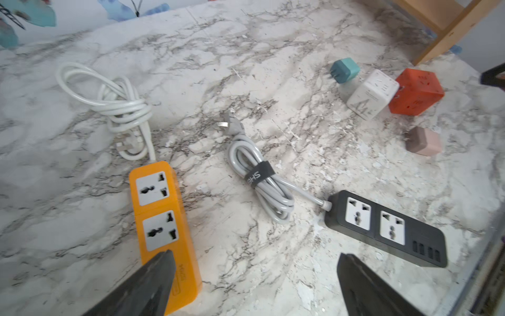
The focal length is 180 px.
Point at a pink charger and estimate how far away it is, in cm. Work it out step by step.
Position in the image: (423, 143)
Edge pixels: (421, 154), (428, 129)
Apparent size = sqrt((428 - 421)^2 + (154 - 129)^2) = 26 px
True size: about 4.6 cm
Depth = focal length * true size / apparent size = 180 * 4.6 / 26 = 31.8 cm
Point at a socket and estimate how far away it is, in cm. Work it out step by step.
Position in the image: (416, 240)
Edge pixels: (332, 207), (446, 254)
Apparent size = sqrt((446 - 332)^2 + (254 - 207)^2) = 123 px
True size: about 16.3 cm
Depth = focal length * true size / apparent size = 180 * 16.3 / 123 = 23.9 cm
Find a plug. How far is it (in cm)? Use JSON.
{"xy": [228, 124], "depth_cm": 29.3}
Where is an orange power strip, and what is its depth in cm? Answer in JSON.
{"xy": [158, 208], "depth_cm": 21.2}
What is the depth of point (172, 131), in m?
0.292
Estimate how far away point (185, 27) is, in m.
0.395
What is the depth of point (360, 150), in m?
0.325
